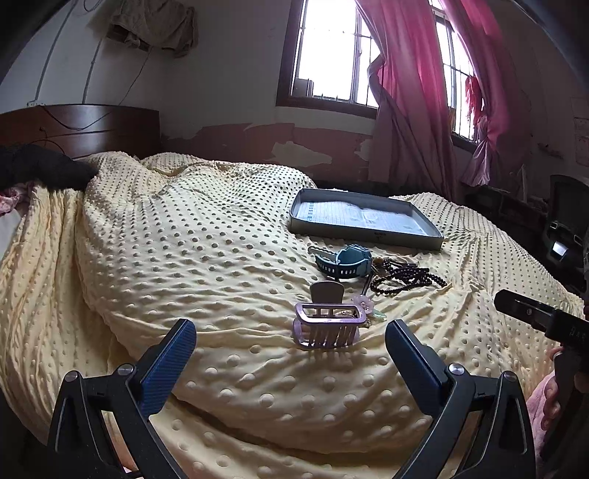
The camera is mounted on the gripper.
Q1. What's the distance from my viewpoint to point (356, 424) in millimetres? Number only.
A1. 129

Q2. Give me the depth of point (243, 254). Use millimetres. Number only.
A2. 294

Q3. Distance, point (356, 424) to point (243, 254) in millimetres? Number only.
A3. 235

Q4. Which of the two, point (272, 140) or point (161, 280), is further from the camera?
A4. point (272, 140)

Q5. camera to point (418, 321) distance pls
Use millimetres. Number only.
A5. 206

Q6. What depth does the camera see point (286, 262) at in millimetres? Number only.
A6. 303

Q7. Point (224, 406) closer than 300 mm to the lens? Answer yes or no.
A7. yes

